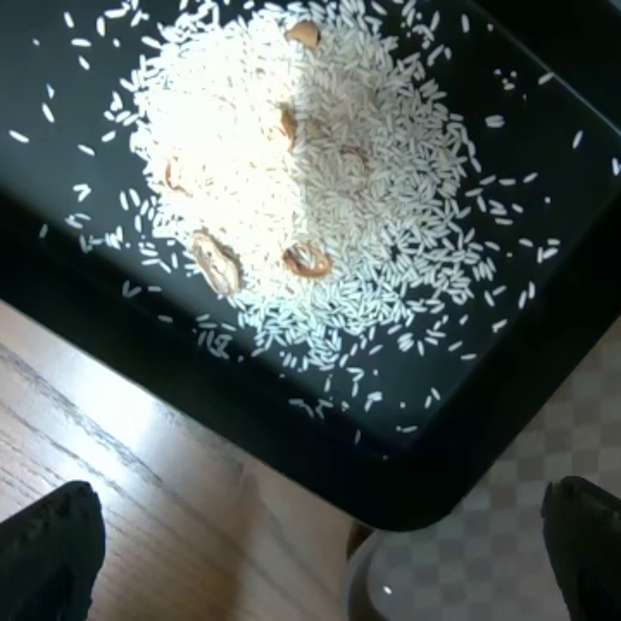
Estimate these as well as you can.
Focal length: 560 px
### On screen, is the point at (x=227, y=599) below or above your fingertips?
below

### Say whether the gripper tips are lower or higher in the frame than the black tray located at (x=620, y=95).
lower

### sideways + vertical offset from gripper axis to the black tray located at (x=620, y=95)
right by 109 millimeters, up by 54 millimeters

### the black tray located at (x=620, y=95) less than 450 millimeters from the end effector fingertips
yes

